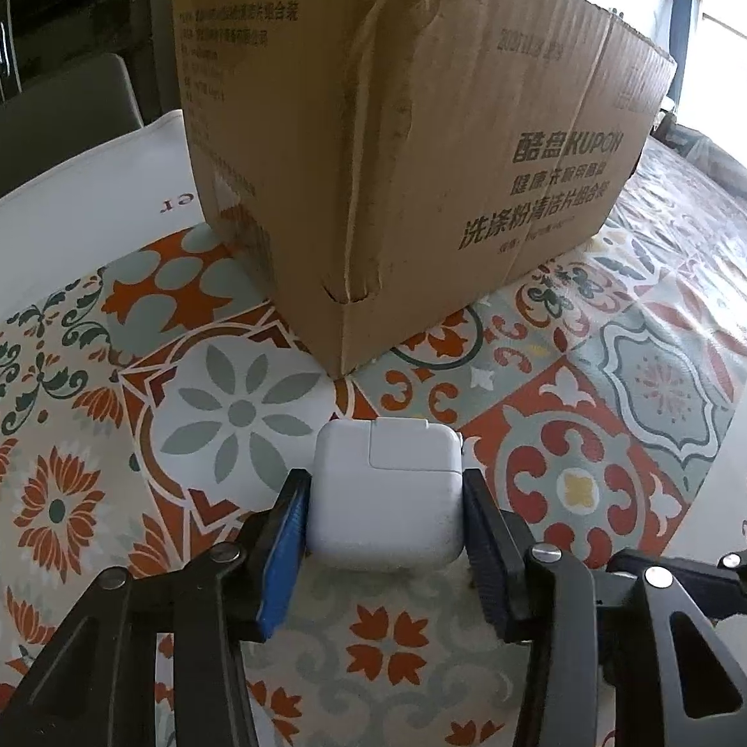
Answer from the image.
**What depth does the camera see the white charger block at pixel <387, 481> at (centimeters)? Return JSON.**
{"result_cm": 10.6}

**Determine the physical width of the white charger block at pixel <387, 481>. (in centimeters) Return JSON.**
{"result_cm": 4.2}

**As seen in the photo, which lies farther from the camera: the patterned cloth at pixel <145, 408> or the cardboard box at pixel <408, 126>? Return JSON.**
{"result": "patterned cloth"}

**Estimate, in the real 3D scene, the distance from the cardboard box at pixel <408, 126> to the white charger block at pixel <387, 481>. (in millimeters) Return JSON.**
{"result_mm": 92}

